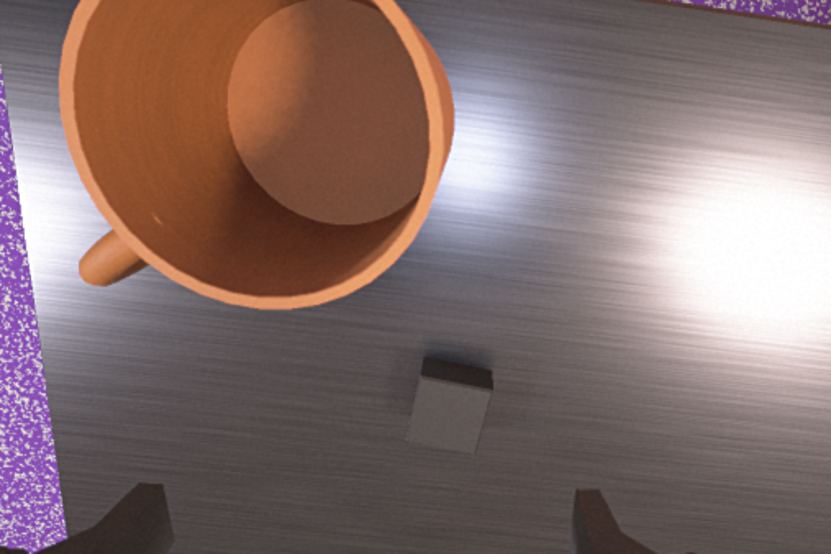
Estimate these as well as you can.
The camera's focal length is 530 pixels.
In the end effector's frame, the mug at pixel [251, 115]'s up/down displacement from the approach line is 3.7 inches up.
Relative to my fingers, the block at pixel [449, 405] is on my right.
Depth-wise, along the approach, the block at pixel [449, 405] lies in front of the fingers by 3.0 inches.
Counting only the direction the gripper points, the mug at pixel [251, 115] is ahead of the jaw tips by 3.7 inches.
Along where the gripper points, the separation between its tips and the spot at pixel [681, 376] is 3.7 inches.
Distance from the claw tips to the spot at pixel [579, 148] is estimated at 5.6 inches.
For the fingertips to be even with the spot at pixel [299, 479], the arm must advance 3.7 inches.
